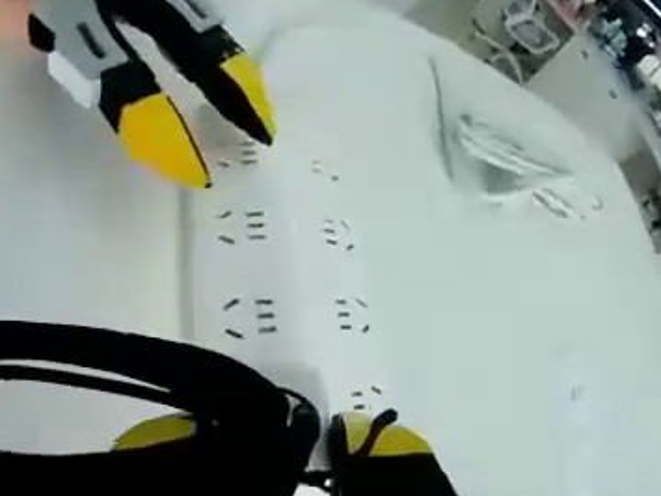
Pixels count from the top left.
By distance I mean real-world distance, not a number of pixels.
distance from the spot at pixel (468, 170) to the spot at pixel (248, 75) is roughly 24.2 cm
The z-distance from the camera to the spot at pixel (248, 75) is 18.0 cm.
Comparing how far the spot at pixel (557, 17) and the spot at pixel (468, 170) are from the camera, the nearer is the spot at pixel (468, 170).
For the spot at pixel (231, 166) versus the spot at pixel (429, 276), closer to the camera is the spot at pixel (231, 166).
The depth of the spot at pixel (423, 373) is 23.5 cm.
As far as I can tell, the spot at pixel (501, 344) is 28.4 cm from the camera.
